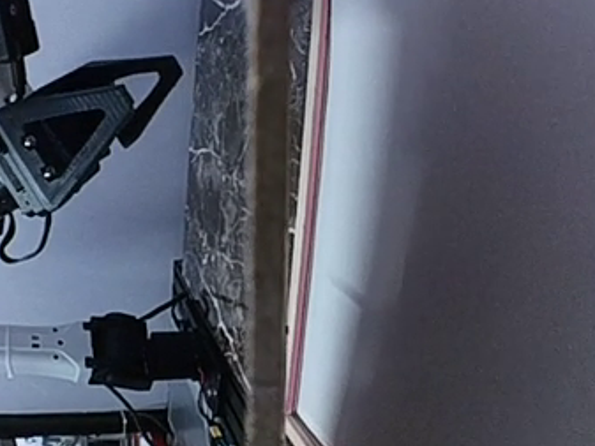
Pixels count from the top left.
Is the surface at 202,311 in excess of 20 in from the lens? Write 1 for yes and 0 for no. 1
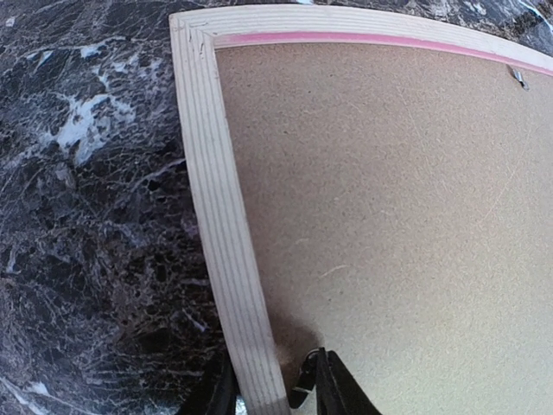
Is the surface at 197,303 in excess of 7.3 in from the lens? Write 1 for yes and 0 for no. 0
